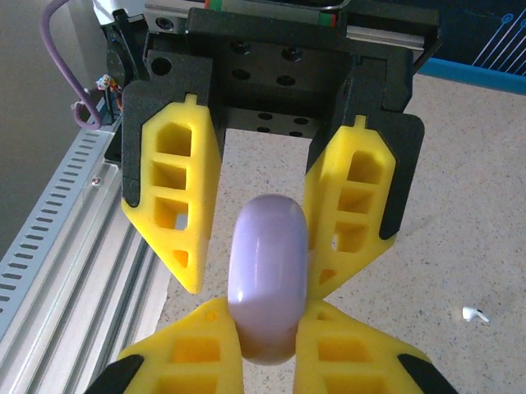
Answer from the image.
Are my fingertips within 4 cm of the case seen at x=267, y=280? Yes.
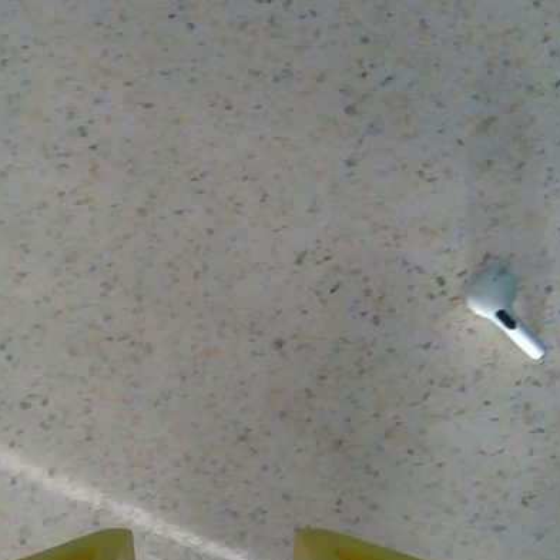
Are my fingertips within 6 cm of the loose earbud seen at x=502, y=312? No.
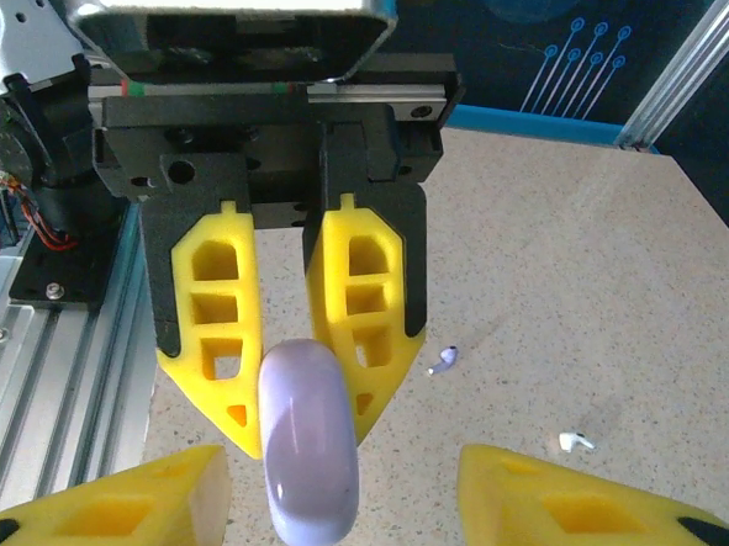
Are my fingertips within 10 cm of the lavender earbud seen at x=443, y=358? No.
